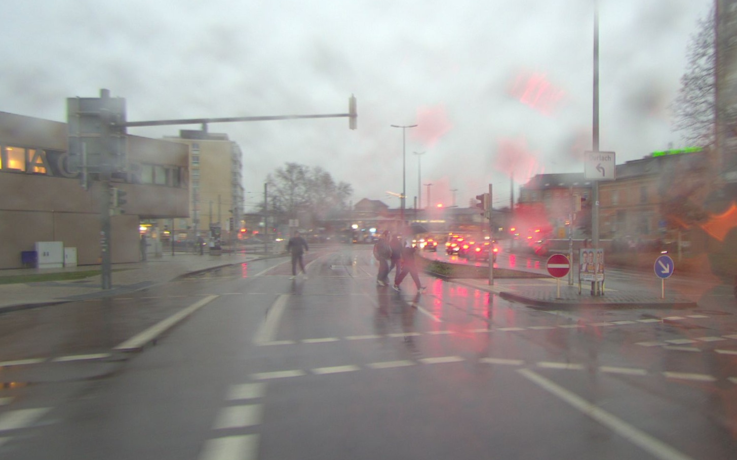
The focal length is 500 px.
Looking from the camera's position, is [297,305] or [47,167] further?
[47,167]

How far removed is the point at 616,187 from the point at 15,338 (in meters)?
27.9

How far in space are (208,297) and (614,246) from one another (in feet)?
33.2

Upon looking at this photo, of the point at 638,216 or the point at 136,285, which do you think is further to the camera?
the point at 136,285

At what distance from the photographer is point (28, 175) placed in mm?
26316

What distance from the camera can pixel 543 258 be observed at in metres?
12.7

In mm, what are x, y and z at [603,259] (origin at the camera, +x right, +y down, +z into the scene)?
(5841, 704, 12168)

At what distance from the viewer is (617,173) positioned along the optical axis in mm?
13423

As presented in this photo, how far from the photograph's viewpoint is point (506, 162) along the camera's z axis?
42.5 ft

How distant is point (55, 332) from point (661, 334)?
1110 inches

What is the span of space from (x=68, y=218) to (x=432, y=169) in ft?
164

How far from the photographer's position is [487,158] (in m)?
13.0

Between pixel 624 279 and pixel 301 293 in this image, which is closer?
pixel 624 279

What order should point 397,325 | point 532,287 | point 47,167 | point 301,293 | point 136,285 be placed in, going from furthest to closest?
point 47,167 > point 301,293 > point 136,285 > point 397,325 > point 532,287

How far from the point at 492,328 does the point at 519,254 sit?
1.98 m

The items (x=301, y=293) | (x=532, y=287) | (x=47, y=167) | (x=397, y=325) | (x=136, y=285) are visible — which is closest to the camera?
(x=532, y=287)

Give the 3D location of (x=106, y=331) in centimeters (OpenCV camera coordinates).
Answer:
(-837, 312, 1620)

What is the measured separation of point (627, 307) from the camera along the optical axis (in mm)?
13099

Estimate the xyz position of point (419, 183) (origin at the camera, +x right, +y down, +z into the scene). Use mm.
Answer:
(7368, -6314, 70862)

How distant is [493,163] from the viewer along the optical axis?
1302 centimetres

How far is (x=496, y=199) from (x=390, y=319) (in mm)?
7518

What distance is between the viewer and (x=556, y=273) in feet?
41.2

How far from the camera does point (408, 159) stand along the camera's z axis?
70183 mm
